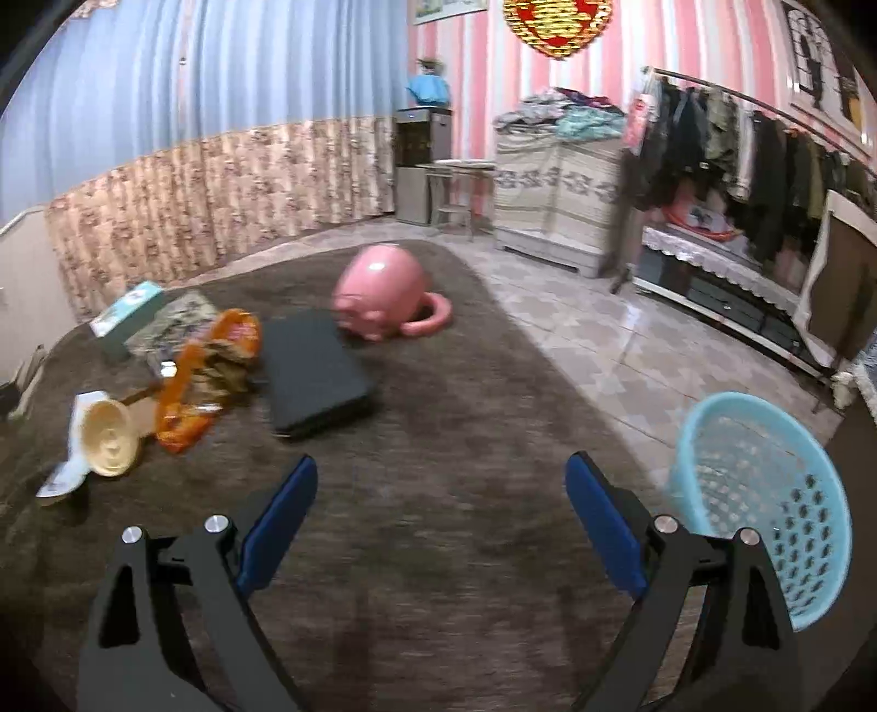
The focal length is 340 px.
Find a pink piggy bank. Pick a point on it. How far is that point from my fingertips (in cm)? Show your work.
Where the fingertips would meet: at (442, 452), depth: about 12.9 cm
Pink piggy bank: at (382, 292), depth: about 28.6 cm
Forward = object depth - fingertip depth = 28.6 - 12.9 = 15.7 cm
Right of the fingertips: about -5.1 cm
Down from the fingertips: about -9.4 cm
Straight-line distance = sqrt(forward^2 + right^2 + down^2) = sqrt(15.7^2 + (-5.1)^2 + (-9.4)^2) = 19.0 cm
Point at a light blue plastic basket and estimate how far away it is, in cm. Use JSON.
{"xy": [713, 480], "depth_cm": 26.7}
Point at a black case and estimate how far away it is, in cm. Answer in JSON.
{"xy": [318, 386], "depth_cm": 23.6}
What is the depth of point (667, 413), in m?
0.922
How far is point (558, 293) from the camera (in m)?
1.617
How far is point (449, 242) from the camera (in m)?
2.251
